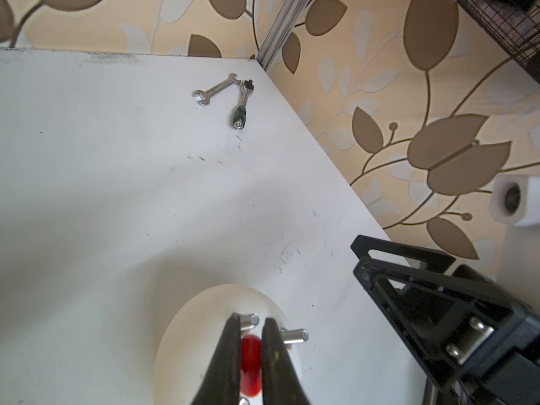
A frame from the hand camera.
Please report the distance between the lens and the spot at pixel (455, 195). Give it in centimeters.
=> Around 50.4 centimeters.
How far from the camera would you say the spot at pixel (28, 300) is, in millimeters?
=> Around 176 millimeters.
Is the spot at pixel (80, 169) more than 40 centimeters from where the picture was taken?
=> No.
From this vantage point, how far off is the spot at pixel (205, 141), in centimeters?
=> The depth is 36.7 centimeters.
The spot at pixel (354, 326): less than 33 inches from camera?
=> Yes.
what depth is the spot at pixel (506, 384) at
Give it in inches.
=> Approximately 5.3 inches.
